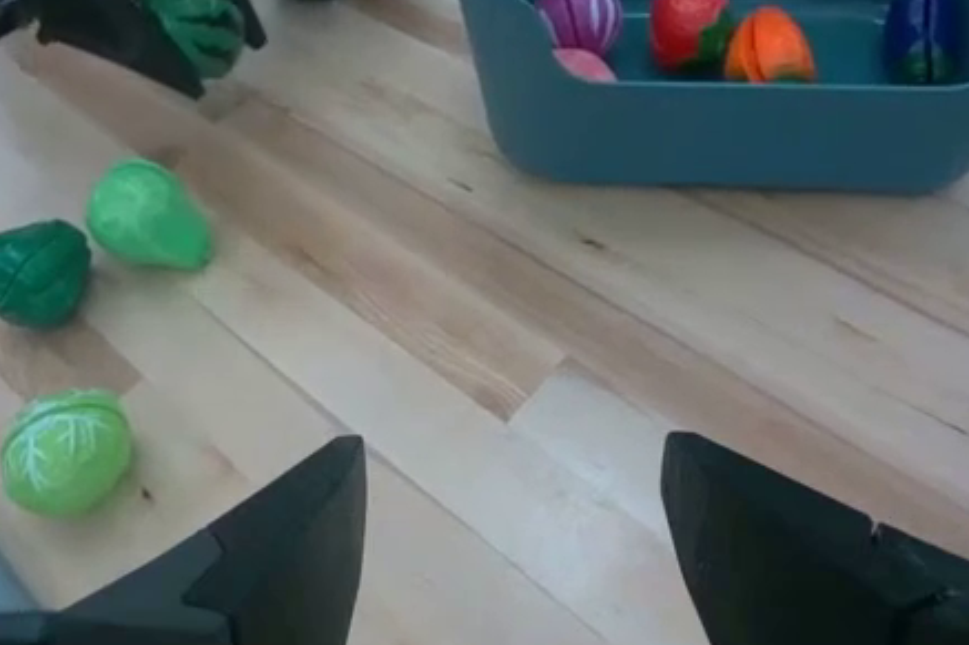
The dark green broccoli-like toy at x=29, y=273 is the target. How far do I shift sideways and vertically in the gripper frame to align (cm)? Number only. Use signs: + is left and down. [+20.4, +3.3]
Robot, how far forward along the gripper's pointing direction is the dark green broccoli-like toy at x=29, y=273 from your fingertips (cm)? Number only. 22.4
